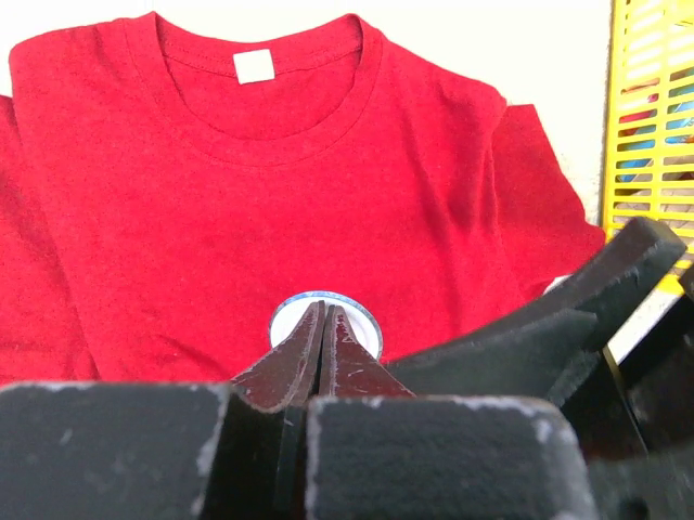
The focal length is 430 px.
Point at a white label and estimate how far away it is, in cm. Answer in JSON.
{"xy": [254, 65], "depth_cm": 30.8}
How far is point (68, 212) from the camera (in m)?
0.262
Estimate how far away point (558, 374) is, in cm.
16.4
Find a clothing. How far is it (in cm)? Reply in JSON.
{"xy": [177, 197], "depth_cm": 29.3}
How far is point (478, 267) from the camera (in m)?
0.402
